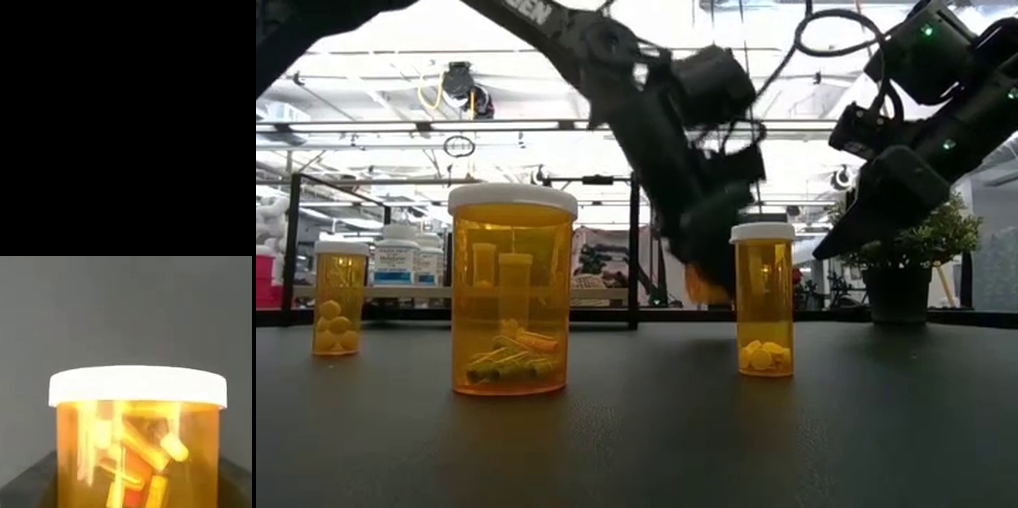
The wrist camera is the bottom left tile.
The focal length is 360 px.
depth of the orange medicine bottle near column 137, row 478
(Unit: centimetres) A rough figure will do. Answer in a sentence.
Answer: The camera's distance to the orange medicine bottle near column 137, row 478 comes out to 8 centimeters.
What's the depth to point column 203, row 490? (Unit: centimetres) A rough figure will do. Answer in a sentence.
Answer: Point column 203, row 490 lies at roughly 8 centimeters from the camera.
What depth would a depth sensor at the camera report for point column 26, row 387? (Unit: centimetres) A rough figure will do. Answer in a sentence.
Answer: Point column 26, row 387 sits 15 centimeters from the camera.
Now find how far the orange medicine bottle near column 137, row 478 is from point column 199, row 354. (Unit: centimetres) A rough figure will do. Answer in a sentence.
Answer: The vector from point column 199, row 354 to the orange medicine bottle near column 137, row 478 has a length of 8 centimeters.
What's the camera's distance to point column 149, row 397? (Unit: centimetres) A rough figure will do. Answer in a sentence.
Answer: The photo places point column 149, row 397 at a depth of 8 centimeters.
